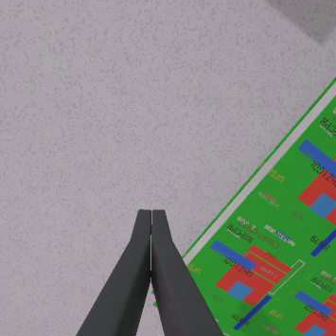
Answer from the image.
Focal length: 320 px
* **the book lateral position vs fingertips:** 11.6 cm to the right
* **the book approach-axis distance ahead of gripper:** 6.7 cm
